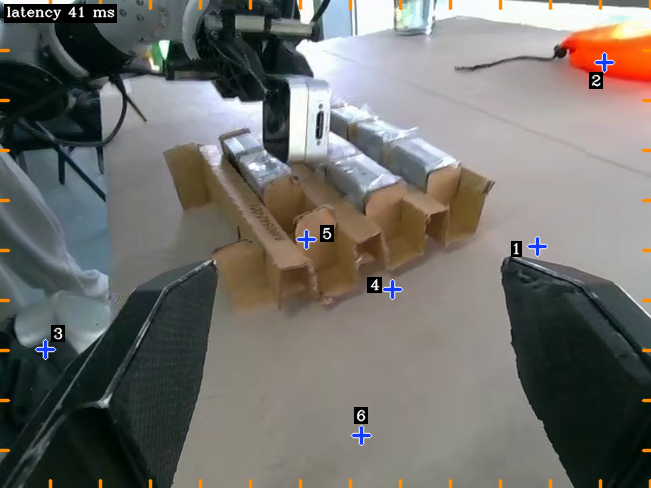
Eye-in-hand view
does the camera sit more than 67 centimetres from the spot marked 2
No
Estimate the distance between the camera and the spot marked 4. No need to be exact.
Looks like 23 centimetres.
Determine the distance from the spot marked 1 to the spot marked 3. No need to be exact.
Roughly 46 centimetres.
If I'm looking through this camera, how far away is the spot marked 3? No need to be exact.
It's 41 centimetres away.
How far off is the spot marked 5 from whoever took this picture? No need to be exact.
About 22 centimetres from the camera.
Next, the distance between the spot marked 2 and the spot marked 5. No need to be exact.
approx 46 centimetres
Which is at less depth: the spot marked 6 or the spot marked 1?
The spot marked 6, by the look of it.
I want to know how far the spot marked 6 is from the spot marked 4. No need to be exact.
9 centimetres or so.
